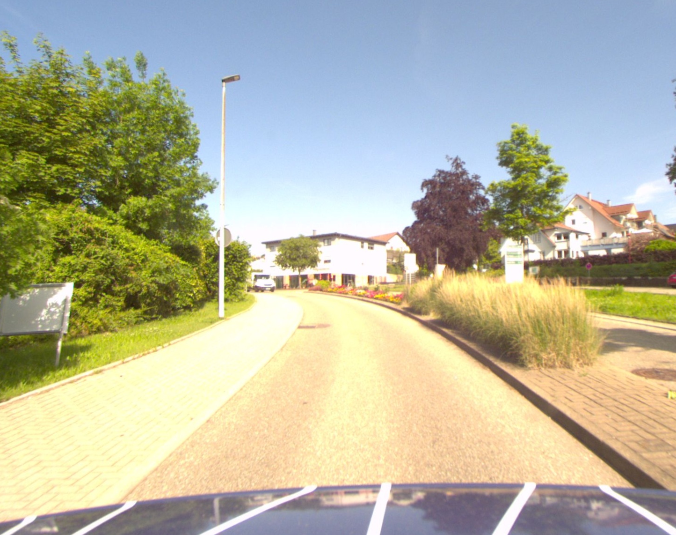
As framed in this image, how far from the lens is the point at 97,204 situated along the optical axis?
15.4 m

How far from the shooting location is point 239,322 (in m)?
14.0

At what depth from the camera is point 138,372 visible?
7273 mm

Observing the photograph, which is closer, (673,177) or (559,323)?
(559,323)

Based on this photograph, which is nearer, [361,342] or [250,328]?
[361,342]

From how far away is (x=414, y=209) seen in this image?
6010 centimetres

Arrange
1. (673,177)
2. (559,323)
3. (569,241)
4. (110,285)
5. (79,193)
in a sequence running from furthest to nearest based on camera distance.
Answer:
(569,241) > (673,177) > (79,193) > (110,285) > (559,323)

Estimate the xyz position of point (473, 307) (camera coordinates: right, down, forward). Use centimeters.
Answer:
(275, 80, 820)

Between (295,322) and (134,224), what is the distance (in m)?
5.68

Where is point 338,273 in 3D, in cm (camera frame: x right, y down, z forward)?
(77, 97, 7059)

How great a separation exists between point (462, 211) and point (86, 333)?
51369mm

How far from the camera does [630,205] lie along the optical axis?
229 feet

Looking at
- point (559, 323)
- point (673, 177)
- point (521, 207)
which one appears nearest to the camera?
point (559, 323)

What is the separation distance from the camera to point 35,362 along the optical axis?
27.3ft

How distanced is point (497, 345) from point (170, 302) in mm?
9878

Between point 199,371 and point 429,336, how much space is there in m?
5.45

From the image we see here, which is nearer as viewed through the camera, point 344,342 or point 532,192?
point 344,342

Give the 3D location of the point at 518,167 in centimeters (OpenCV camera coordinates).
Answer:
(1064, -584, 2375)

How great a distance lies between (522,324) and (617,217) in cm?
8127

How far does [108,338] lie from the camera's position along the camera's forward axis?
1072cm

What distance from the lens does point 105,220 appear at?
12.3 meters

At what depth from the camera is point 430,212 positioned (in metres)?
59.0

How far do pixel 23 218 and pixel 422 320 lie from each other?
32.4 ft
